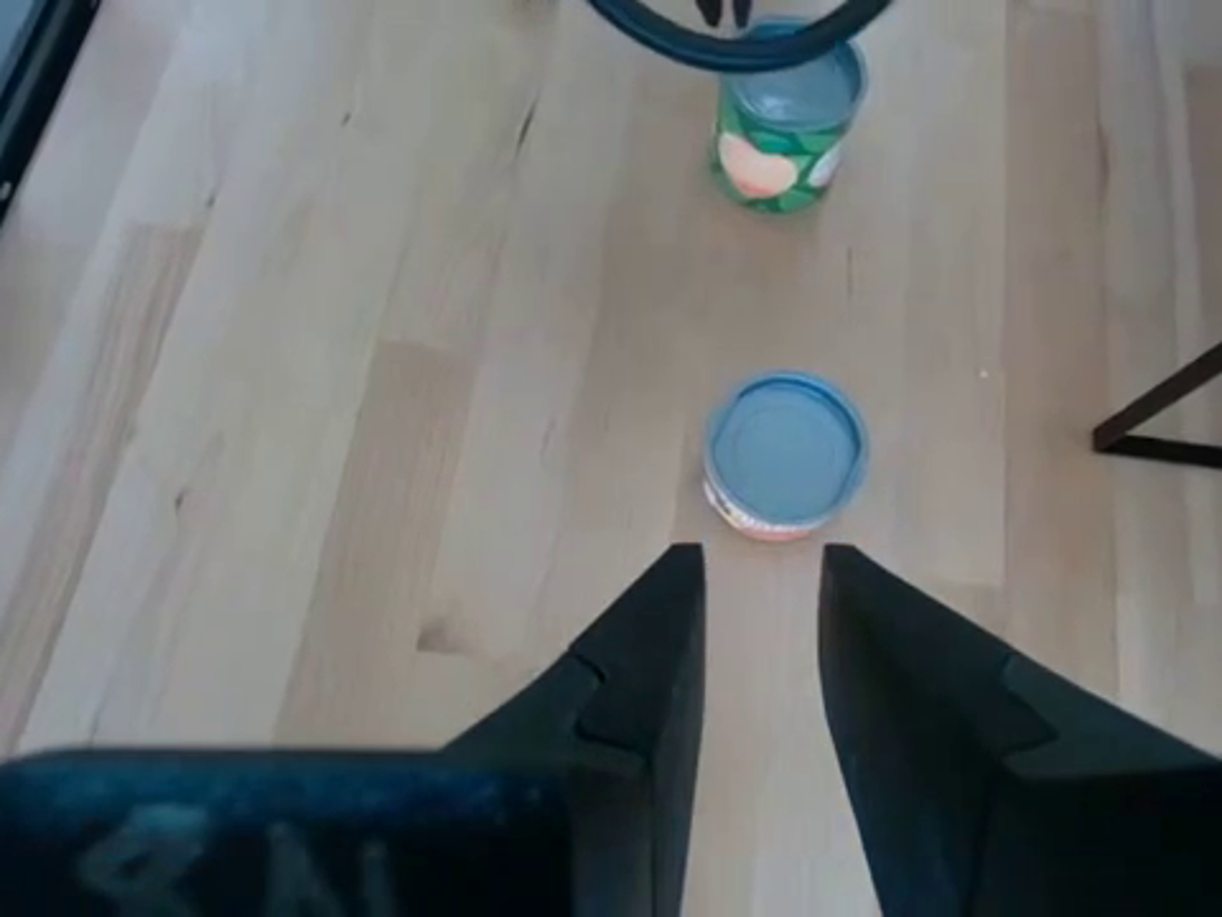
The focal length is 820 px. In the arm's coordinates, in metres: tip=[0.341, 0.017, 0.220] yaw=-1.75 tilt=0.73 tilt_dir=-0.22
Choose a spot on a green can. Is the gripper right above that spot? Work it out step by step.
Green can: pixel (787, 110)
Going straight down, the gripper lands at: (669, 709)
Offset right in the picture ≈ 0.048 m
Offset up in the picture ≈ 0.235 m
Picture right, in the arm's axes = (cos(yaw), sin(yaw)) = (cos(-1.75), sin(-1.75)) = (-0.178, -0.984)
Picture up, in the arm's axes = (-sin(yaw), cos(yaw)) = (0.984, -0.178)
Move = offset right × picture right + offset up × picture up = 0.048 × (-0.178, -0.984) + 0.235 × (0.984, -0.178) = (0.223, -0.089) m
Target = tip + move = (0.341, 0.017) + (0.223, -0.089) = (0.564, -0.072) m
Length of the move = √(0.223² + (-0.089)²) = 0.240 m
Lined up (within 0.02 m)? 0.240 ≥ 0.02, so no
